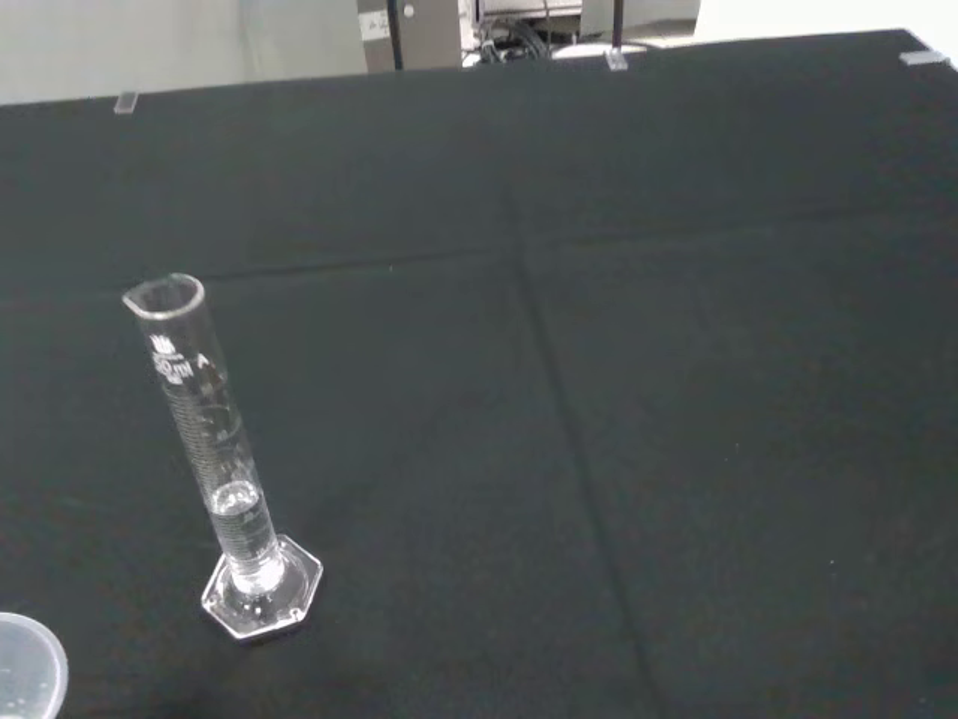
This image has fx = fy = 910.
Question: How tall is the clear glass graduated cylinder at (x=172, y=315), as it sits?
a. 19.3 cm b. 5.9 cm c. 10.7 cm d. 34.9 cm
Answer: a

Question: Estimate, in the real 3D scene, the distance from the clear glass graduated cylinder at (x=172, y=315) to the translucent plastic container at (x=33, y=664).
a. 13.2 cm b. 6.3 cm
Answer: a

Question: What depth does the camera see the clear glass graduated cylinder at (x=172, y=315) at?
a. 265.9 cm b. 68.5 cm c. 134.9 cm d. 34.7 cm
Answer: d

